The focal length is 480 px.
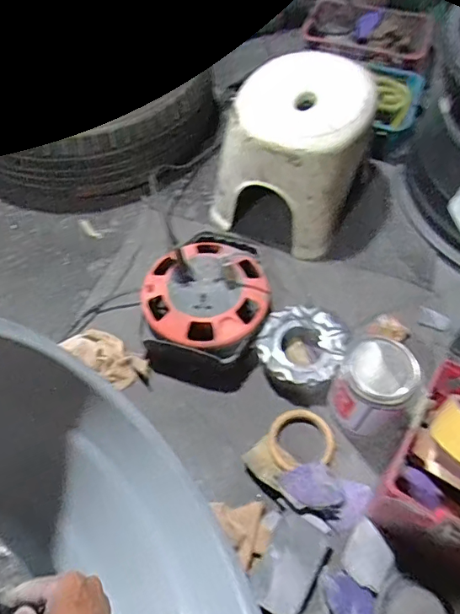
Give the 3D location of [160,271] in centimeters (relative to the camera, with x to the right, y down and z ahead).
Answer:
(-11.3, -5.8, 77.9)

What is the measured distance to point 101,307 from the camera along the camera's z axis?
0.825 meters

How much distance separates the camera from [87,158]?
89.3 cm

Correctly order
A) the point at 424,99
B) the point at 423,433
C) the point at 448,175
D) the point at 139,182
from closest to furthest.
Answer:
the point at 423,433 → the point at 448,175 → the point at 139,182 → the point at 424,99

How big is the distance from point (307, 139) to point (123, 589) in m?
0.648

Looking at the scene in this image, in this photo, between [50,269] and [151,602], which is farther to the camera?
[50,269]

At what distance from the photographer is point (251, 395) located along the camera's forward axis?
73.5 cm

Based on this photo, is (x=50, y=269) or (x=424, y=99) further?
(x=424, y=99)

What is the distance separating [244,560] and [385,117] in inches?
32.97

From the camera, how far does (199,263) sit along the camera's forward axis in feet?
2.541

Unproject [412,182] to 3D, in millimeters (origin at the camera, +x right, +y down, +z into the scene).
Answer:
(349, -238, 916)

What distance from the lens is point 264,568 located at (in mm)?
598

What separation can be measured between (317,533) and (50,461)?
0.342m

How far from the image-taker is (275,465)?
671 millimetres

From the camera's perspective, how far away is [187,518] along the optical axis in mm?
535

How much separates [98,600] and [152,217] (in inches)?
26.04

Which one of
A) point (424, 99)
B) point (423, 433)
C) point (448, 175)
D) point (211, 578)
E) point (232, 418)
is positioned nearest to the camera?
point (211, 578)

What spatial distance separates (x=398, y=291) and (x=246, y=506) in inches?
17.27

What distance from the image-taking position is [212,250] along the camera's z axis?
80.7 centimetres

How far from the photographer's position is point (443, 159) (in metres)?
0.817

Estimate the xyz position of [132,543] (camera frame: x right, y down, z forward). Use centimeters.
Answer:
(-10.9, 26.4, 53.5)

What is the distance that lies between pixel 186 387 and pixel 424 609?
0.419 metres
